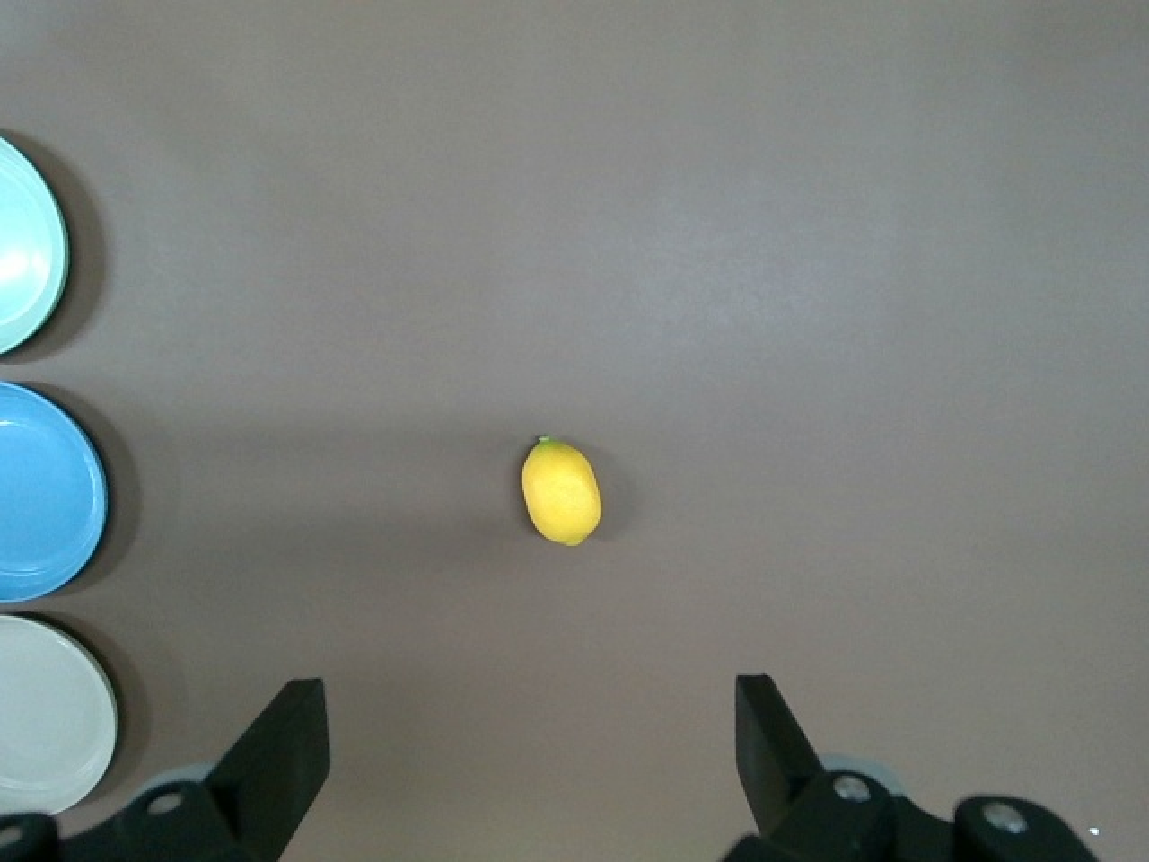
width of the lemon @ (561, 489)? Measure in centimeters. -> ~5.9 centimeters
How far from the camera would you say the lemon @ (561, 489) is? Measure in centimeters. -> ~55.1 centimeters
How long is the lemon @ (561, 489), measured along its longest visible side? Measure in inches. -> ~3.5 inches
